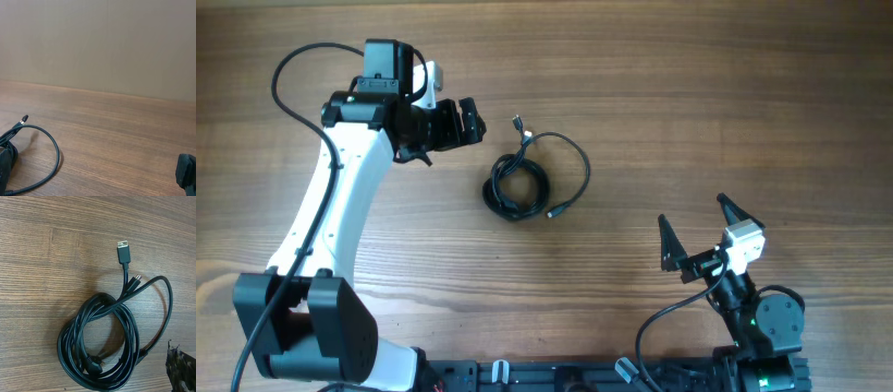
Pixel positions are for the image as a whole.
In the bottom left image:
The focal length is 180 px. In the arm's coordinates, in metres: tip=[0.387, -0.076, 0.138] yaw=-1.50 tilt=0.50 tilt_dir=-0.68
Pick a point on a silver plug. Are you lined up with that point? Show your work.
Silver plug: at (123, 248)
Going straight down, the gripper lands at: (43, 307)
Error right in the picture ≈ 0.092 m
Error up in the picture ≈ 0.076 m
Picture right, in the arm's axes = (cos(yaw), sin(yaw)) = (cos(-1.50), sin(-1.50)) = (0.071, -0.997)
Picture up, in the arm's axes = (-sin(yaw), cos(yaw)) = (0.997, 0.071)
Move = error right · picture right + error up · picture up = 0.092 · (0.071, -0.997) + 0.076 · (0.997, 0.071) = (0.082, -0.086) m
Goal = tip + move = (0.387, -0.076) + (0.082, -0.086) = (0.469, -0.162) m
Length of the move = √(0.082² + (-0.086)²) = 0.119 m
Lined up (within 0.02 m)? 0.119 ≥ 0.02, so no
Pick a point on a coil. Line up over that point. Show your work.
Coil: at (112, 339)
Going straight down, the gripper lands at: (43, 307)
Error right in the picture ≈ 0.106 m
Error up in the picture ≈ -0.058 m
Picture right, in the arm's axes = (cos(yaw), sin(yaw)) = (cos(-1.50), sin(-1.50)) = (0.071, -0.997)
Picture up, in the arm's axes = (-sin(yaw), cos(yaw)) = (0.997, 0.071)
Move = error right · picture right + error up · picture up = 0.106 · (0.071, -0.997) + (-0.058) · (0.997, 0.071) = (-0.050, -0.110) m
Goal = tip + move = (0.387, -0.076) + (-0.050, -0.110) = (0.337, -0.186) m
Length of the move = √((-0.050)² + (-0.110)²) = 0.121 m
Lined up already (within 0.02 m)? 0.121 ≥ 0.02, so no
